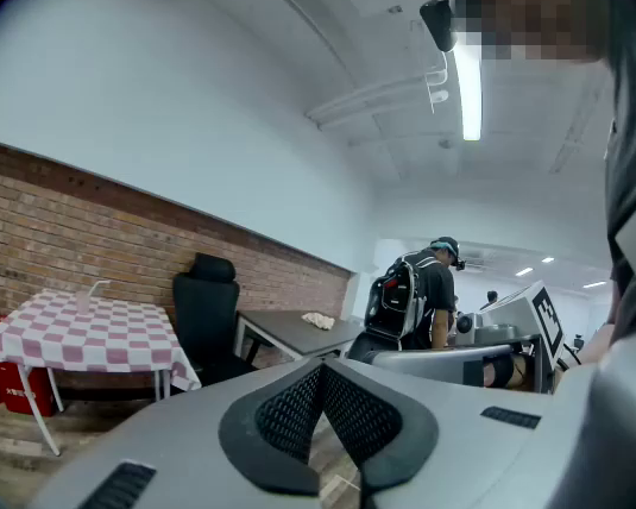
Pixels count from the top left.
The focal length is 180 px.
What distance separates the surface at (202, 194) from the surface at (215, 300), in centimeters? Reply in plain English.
The distance from the surface at (202, 194) to the surface at (215, 300) is 72.1 cm.
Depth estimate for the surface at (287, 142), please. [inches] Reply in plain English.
The distance from the camera to the surface at (287, 142) is 59.1 in.
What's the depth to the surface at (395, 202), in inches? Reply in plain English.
The depth of the surface at (395, 202) is 110.2 in.
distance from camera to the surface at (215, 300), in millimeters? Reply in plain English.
The surface at (215, 300) is at a depth of 1144 mm.
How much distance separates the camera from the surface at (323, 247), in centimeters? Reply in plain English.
From where the picture was taken, the surface at (323, 247) is about 206.3 cm away.
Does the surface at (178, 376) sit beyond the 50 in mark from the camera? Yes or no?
no
